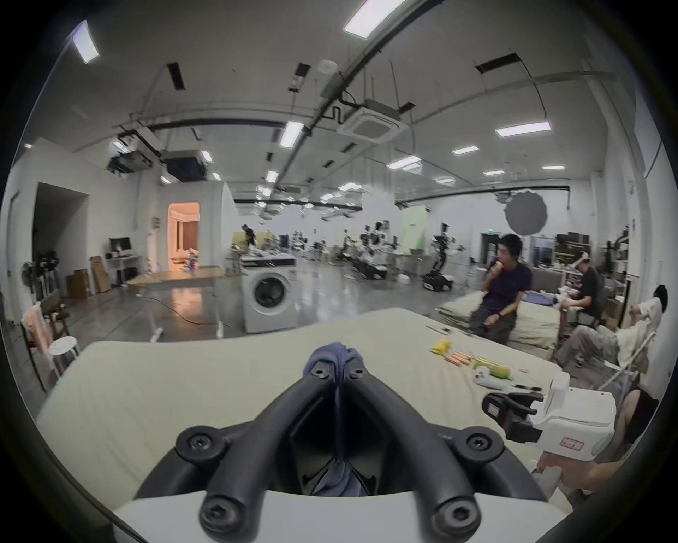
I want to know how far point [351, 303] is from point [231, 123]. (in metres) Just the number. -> 4.55
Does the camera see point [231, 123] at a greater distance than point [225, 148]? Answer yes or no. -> No
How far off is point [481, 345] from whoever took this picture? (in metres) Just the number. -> 0.80
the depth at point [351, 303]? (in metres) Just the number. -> 3.32
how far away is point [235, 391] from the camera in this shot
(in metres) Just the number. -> 0.51
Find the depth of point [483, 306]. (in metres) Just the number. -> 1.45
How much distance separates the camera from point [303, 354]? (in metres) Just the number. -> 0.78
